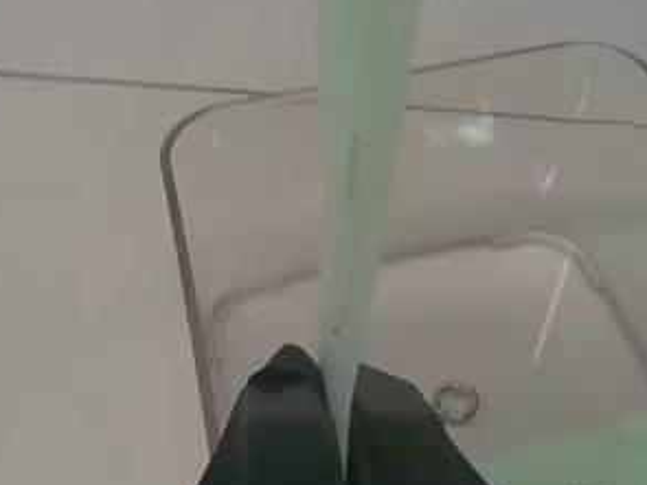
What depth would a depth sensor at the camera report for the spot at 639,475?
177mm
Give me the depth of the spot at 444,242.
235mm
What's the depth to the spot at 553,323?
215mm
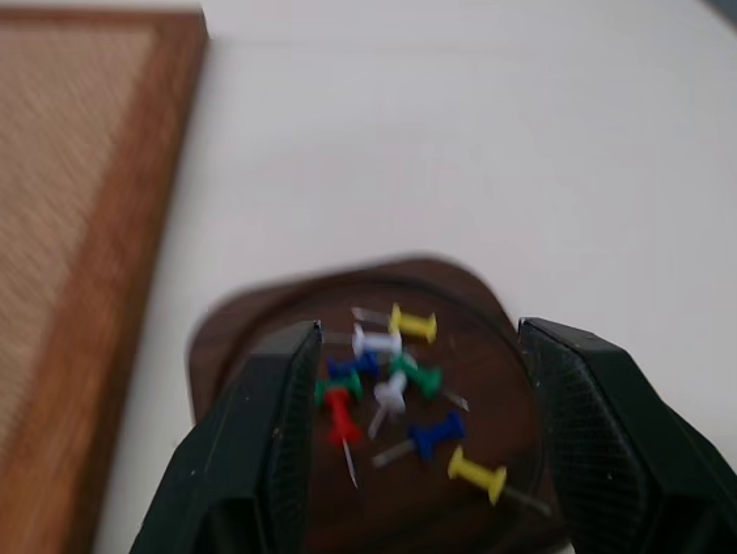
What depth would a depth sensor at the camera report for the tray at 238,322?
141mm
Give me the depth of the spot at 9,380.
124mm
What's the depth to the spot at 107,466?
120mm
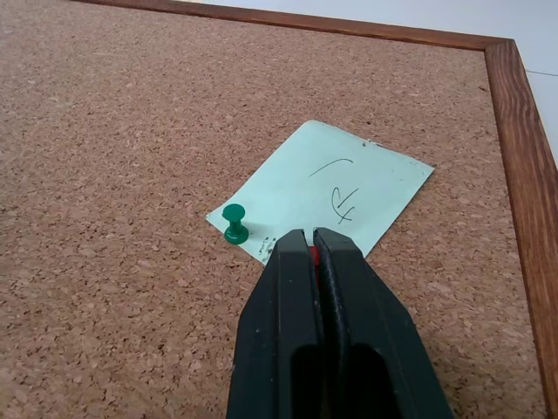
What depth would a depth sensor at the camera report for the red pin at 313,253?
90mm
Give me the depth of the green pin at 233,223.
104mm
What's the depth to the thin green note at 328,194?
121mm
